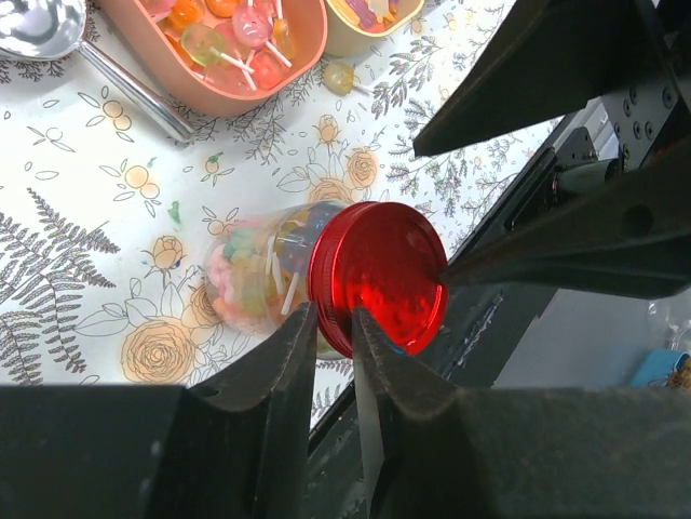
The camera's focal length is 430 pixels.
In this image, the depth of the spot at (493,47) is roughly 6 inches.
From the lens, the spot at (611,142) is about 22 inches away.
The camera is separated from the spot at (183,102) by 9 inches.
